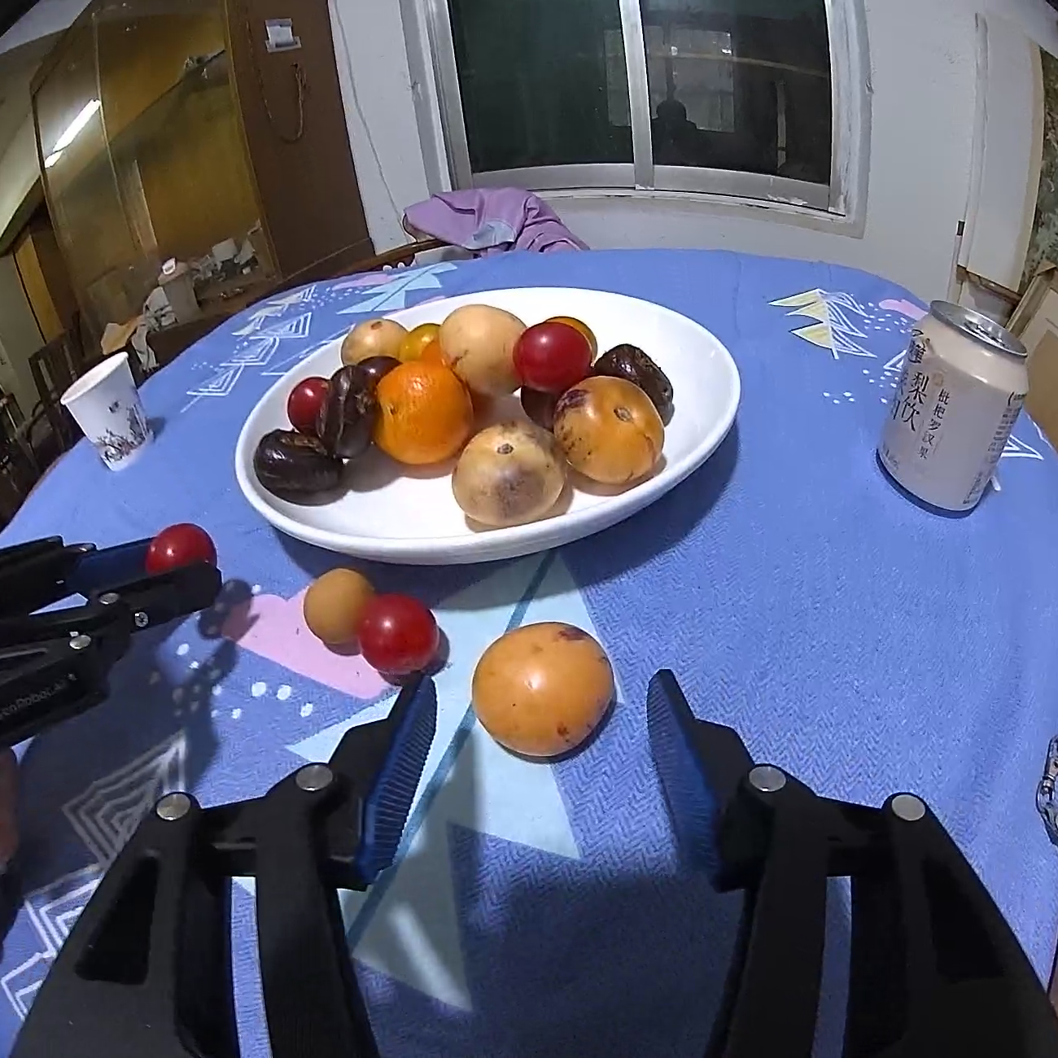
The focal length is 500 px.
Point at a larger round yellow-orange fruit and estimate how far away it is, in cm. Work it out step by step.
Pixel: (542, 684)
Opposite edges: (493, 737), (592, 637)
Apparent size = sqrt((592 - 493)**2 + (737 - 637)**2) = 141 px
Actual size ~ 3.9 cm
Distance = focal length * actual size / apparent size = 500 * 3.9 / 141 = 13.8 cm
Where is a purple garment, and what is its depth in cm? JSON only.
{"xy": [479, 218], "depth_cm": 92.1}
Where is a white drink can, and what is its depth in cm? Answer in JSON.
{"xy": [936, 409], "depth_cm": 16.2}
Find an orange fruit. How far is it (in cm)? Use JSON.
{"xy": [425, 405], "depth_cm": 19.9}
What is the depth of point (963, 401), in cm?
14.8
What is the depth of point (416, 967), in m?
0.097
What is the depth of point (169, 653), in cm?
17.7
